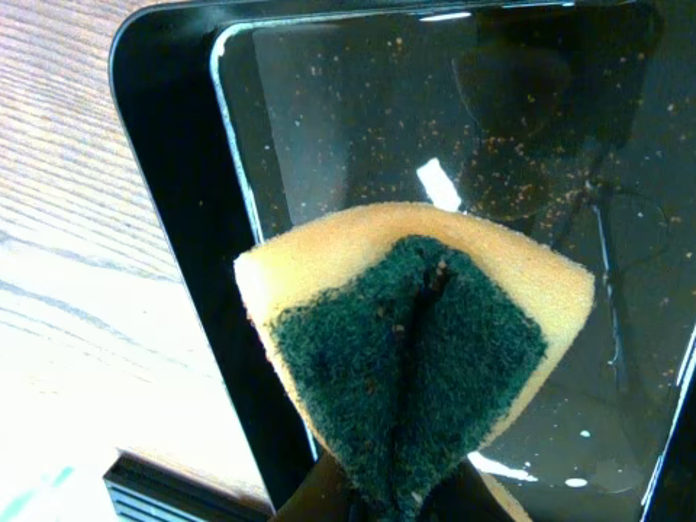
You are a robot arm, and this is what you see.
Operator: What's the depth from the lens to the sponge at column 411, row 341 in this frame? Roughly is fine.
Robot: It's roughly 7 cm from the lens.
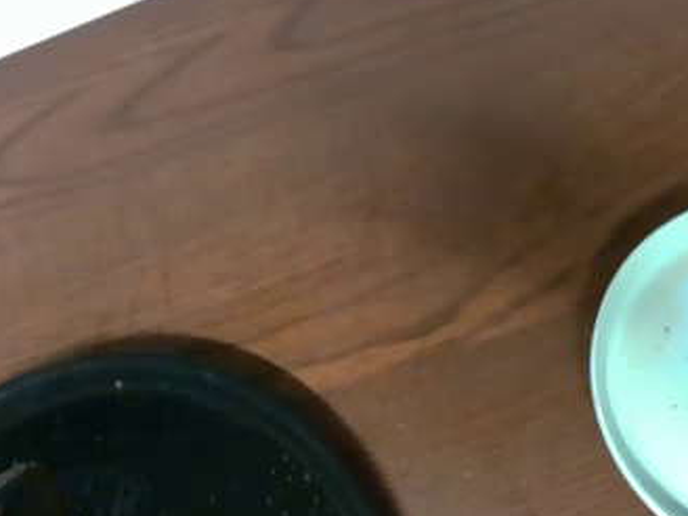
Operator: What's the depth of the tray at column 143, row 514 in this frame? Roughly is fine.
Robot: It's roughly 38 cm from the lens.
